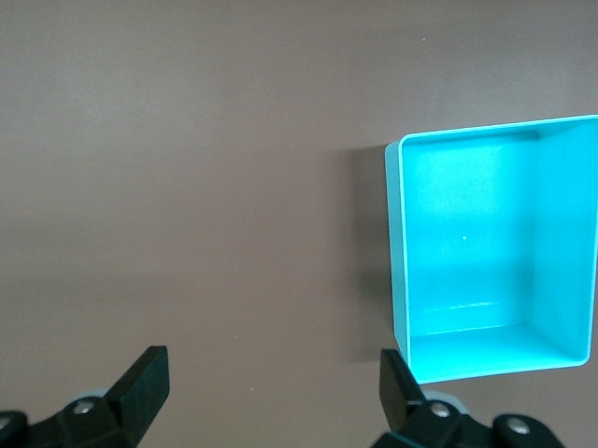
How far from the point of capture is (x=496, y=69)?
488 mm

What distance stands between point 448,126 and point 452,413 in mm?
473

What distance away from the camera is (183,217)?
1.696 ft

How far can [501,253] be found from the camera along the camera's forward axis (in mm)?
538

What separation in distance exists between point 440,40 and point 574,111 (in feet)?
0.710

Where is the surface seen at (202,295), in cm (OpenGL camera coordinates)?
(-14.8, -10.5, -54.1)

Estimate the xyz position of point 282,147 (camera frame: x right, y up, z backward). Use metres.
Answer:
(-0.026, 0.108, -0.501)

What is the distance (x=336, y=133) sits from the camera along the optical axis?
49.9 centimetres

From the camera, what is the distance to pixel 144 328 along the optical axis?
0.549m

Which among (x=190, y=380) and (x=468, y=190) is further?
(x=190, y=380)

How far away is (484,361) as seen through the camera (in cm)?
48.0

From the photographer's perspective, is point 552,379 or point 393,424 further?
point 552,379

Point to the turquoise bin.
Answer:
(411,280)

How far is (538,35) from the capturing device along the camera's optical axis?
1.579 ft

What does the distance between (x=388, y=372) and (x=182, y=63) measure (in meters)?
0.475

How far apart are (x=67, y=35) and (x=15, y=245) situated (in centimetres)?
30.2

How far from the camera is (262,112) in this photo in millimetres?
491

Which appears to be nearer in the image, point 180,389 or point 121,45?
point 121,45
